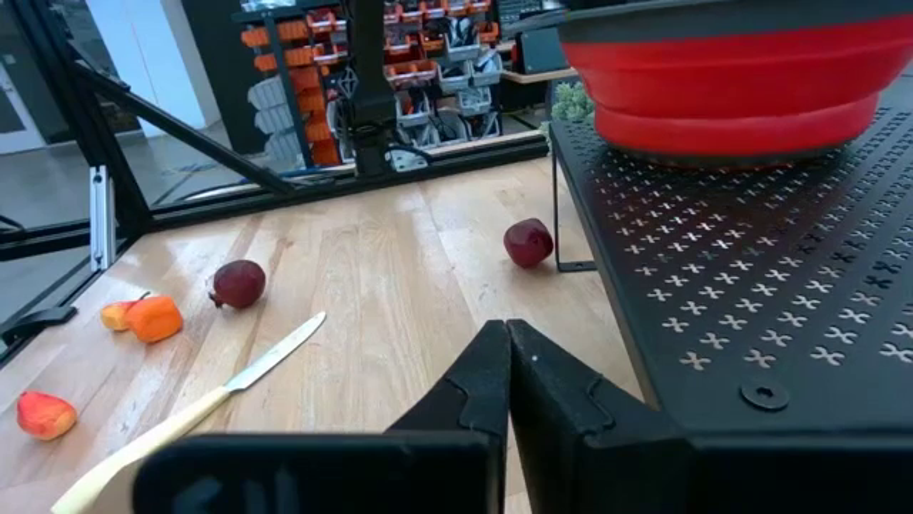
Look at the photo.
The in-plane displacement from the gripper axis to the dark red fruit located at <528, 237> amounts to 5 cm to the right and 7 cm down.
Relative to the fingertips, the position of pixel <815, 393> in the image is lower.
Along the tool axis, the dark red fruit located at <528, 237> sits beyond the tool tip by 31 cm.
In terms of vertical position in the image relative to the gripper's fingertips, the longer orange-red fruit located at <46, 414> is further down.
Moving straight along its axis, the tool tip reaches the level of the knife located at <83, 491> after 10 cm.
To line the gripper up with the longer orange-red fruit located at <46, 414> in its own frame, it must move 16 cm down.
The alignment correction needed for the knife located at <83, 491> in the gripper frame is 23 cm to the left and 16 cm down.
